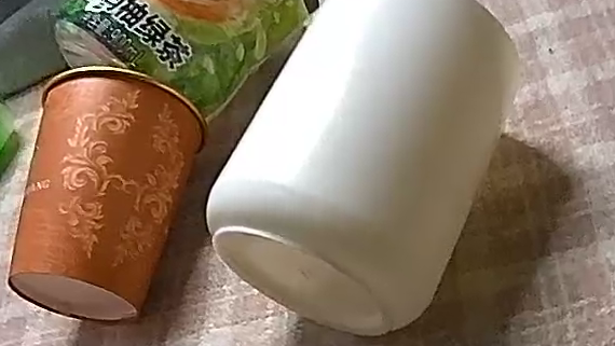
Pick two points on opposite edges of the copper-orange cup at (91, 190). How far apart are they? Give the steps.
Physical size ≈ 5.8 cm
Edge pixels: (28, 176), (175, 210)
Size in the image = √((175 - 28)² + (210 - 176)²) = 151 px
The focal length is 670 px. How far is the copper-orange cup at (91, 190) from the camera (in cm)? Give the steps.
Depth = focal length × physical size / size in the image = 670 × 5.8 / 151 = 25.7 cm
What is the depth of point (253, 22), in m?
0.27
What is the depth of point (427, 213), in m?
0.17
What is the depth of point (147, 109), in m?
0.25
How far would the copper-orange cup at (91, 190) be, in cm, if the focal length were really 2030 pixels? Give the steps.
Depth = focal length × physical size / size in the image = 2030 × 5.8 / 151 = 78.0 cm
